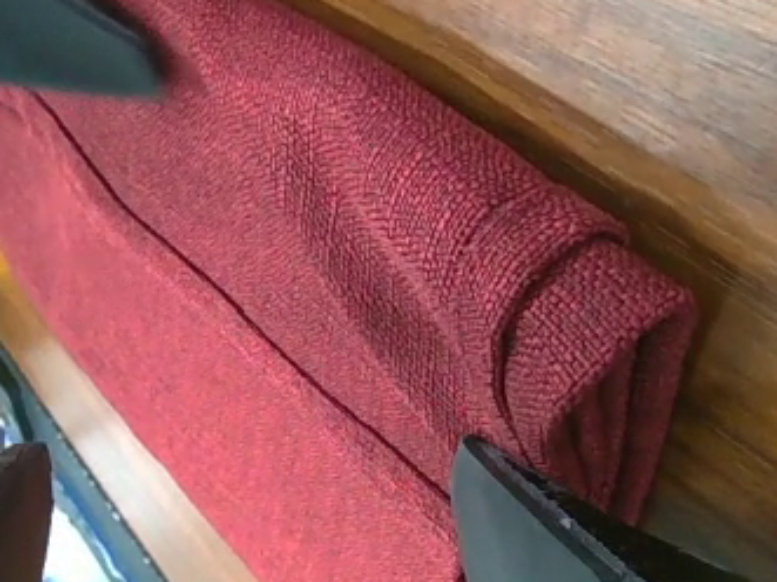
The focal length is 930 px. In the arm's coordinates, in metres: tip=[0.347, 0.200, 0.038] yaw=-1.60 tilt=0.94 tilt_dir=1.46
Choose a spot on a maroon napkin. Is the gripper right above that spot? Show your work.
Maroon napkin: pixel (315, 282)
Going straight down, the gripper lands at: (382, 381)
Error right in the image ≈ -0.019 m
Error up in the image ≈ 0.008 m
Image right, in the arm's axes = (cos(yaw), sin(yaw)) = (cos(-1.60), sin(-1.60)) = (-0.029, -1.000)
Image up, in the arm's axes = (-sin(yaw), cos(yaw)) = (1.000, -0.029)
Move = error right × image right + error up × image up = -0.019 × (-0.029, -1.000) + 0.008 × (1.000, -0.029) = (0.009, 0.019) m
New position = tip + move = (0.347, 0.200) + (0.009, 0.019) = (0.356, 0.219) m
Distance to move = √(0.009² + 0.019²) = 0.021 m
Lined up (within 0.02 m)? 0.021 ≥ 0.02, so no
